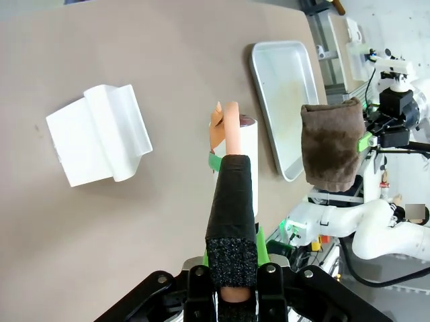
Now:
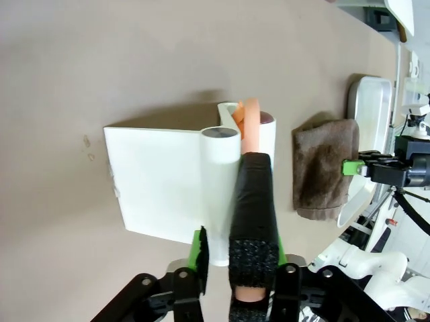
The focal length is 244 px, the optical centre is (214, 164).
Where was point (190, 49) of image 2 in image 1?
[90, 61]
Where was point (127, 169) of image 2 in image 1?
[61, 138]
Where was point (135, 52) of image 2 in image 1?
[56, 71]
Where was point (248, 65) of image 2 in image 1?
[135, 60]
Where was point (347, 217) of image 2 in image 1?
[299, 172]
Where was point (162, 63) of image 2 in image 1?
[73, 73]
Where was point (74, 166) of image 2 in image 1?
[31, 145]
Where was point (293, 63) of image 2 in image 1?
[176, 50]
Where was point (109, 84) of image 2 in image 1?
[45, 92]
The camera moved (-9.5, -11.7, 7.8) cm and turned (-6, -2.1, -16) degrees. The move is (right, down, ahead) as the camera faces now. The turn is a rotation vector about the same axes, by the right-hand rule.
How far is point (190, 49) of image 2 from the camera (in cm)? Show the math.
Same point in image 1: (90, 61)
Lens distortion: too large to triangulate
Estimated depth ≈ 20.7 cm
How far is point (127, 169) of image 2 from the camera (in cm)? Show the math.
Same point in image 1: (61, 138)
Lens distortion: too large to triangulate
Estimated depth ≈ 19.1 cm
